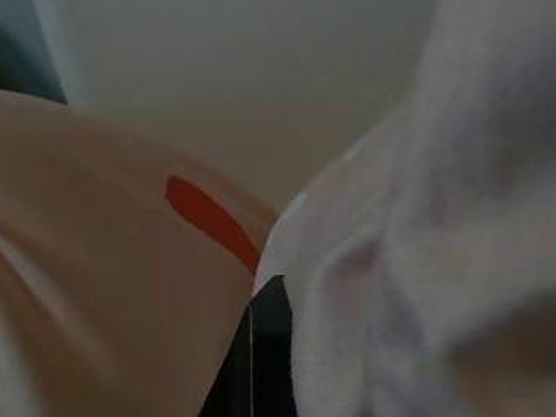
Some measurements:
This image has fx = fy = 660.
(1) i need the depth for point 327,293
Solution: 7.4 centimetres.
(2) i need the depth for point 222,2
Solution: 39.9 centimetres.
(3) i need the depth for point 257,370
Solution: 7.8 centimetres.
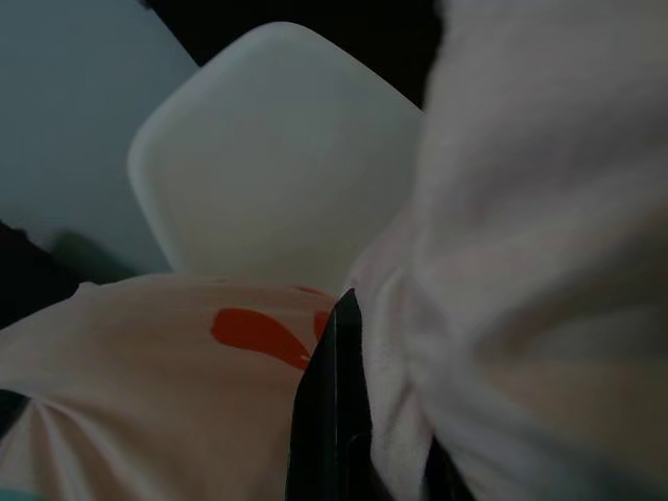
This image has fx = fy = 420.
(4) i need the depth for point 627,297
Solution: 6.2 centimetres.
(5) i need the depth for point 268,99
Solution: 45.3 centimetres.
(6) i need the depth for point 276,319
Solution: 17.8 centimetres.
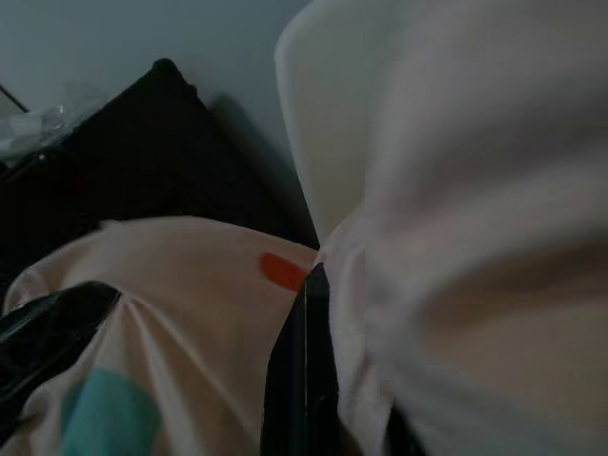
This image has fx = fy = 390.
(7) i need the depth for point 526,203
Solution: 8.7 centimetres.
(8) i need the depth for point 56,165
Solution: 50.1 centimetres.
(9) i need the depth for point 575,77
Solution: 9.1 centimetres.
